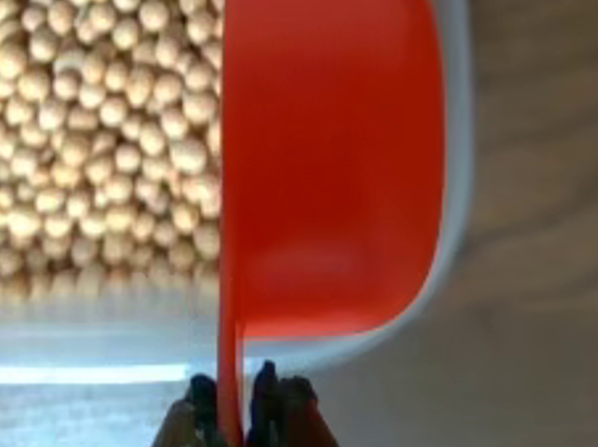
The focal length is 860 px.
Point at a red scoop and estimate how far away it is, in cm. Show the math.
Location: (334, 54)
Edges: (223, 184), (440, 188)
Span in the image = √((440 - 223)² + (188 - 184)²) = 217 px
Physical span ≈ 2.6 cm
Depth = focal length · physical span / span in the image = 860 · 2.6 / 217 = 10.3 cm
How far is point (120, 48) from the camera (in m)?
0.188
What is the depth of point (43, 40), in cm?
18.6
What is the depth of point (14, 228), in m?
0.195
